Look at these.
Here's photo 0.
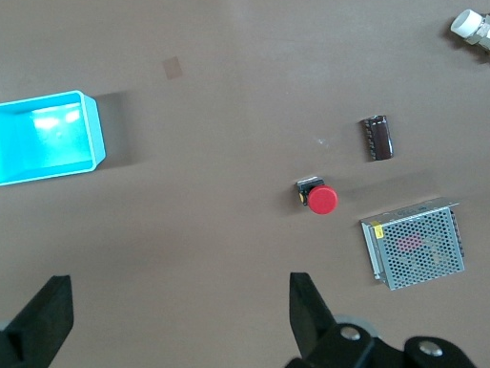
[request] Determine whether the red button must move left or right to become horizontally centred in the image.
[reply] Left
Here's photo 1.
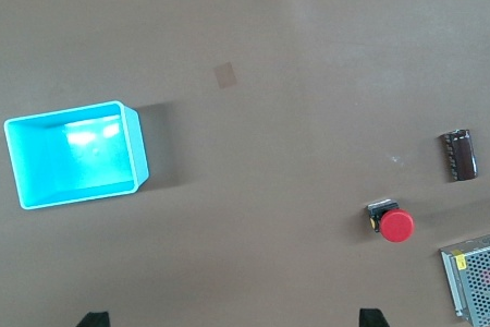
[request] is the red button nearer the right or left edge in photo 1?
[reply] Right
